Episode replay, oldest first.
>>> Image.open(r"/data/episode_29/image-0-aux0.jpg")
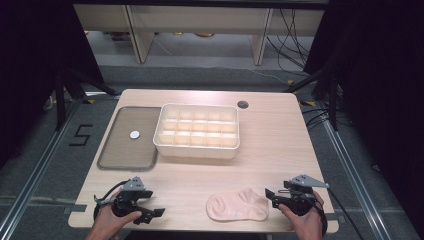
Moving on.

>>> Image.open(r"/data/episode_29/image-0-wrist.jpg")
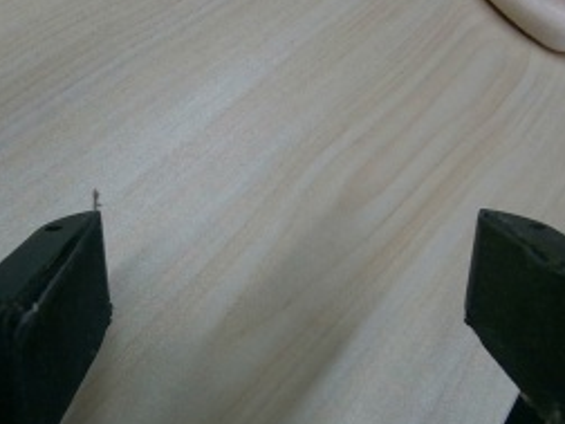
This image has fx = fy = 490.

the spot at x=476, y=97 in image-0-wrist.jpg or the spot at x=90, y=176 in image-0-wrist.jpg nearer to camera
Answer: spot at x=90, y=176 in image-0-wrist.jpg
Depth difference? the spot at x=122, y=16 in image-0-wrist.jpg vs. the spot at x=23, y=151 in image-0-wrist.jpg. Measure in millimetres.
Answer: 26
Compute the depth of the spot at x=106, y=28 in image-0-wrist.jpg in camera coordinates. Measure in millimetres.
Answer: 138
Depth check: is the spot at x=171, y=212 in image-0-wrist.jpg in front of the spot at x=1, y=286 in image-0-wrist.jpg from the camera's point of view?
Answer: No
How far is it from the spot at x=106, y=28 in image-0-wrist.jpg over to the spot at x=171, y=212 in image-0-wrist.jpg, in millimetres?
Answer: 61
